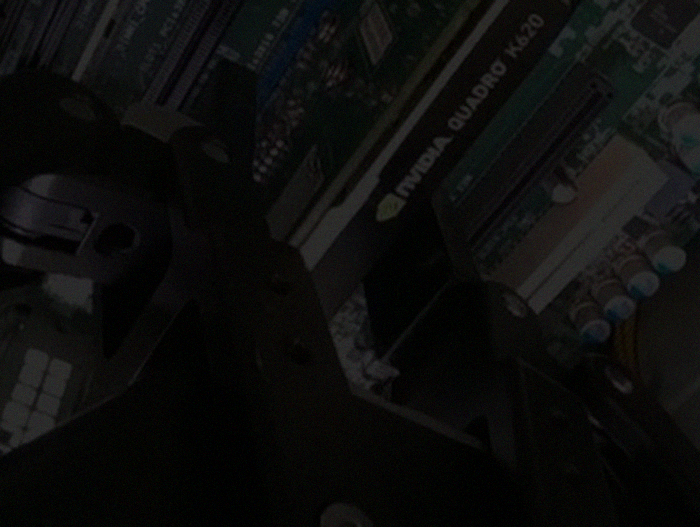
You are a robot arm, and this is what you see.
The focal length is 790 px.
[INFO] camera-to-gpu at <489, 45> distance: 11 centimeters
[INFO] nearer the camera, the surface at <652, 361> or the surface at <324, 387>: the surface at <324, 387>
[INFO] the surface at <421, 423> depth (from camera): 9 centimeters
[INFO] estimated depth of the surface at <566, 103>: 18 centimeters
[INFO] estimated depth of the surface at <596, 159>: 19 centimeters
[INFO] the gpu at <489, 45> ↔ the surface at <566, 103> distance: 8 centimeters
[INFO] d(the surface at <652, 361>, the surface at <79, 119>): 17 centimeters
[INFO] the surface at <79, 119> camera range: 10 centimeters
